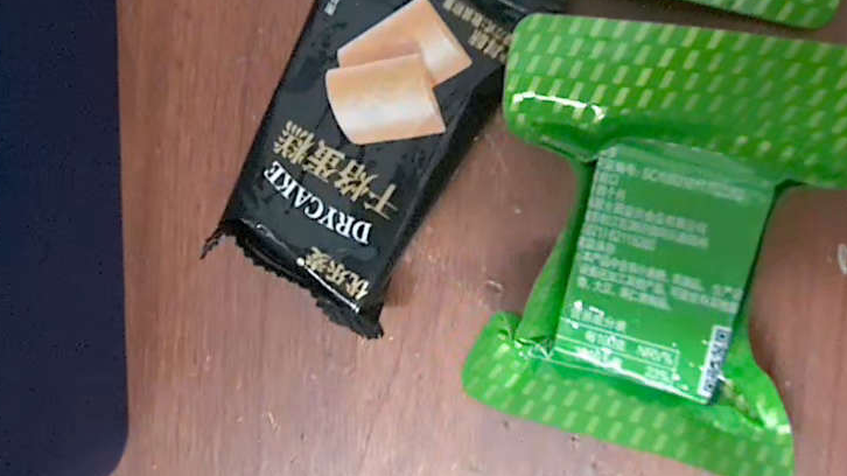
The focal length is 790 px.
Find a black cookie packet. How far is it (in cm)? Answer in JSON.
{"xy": [391, 85], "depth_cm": 17.0}
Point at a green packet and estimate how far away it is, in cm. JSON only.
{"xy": [694, 119], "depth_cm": 15.1}
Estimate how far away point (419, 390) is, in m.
0.186
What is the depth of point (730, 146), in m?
0.151
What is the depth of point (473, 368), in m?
0.159
